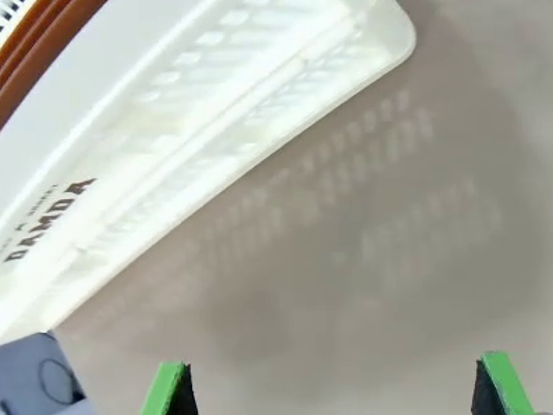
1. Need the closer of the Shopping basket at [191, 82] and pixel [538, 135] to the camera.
Pretty sure it's the Shopping basket at [191, 82].
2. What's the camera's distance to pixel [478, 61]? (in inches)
The depth is 10.1 inches.
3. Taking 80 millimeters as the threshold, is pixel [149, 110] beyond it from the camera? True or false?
true
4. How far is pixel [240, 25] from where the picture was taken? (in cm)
Maybe 16.6 centimeters.
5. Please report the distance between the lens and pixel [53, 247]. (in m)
Somewhere near 0.252 meters.
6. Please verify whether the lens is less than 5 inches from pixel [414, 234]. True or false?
false
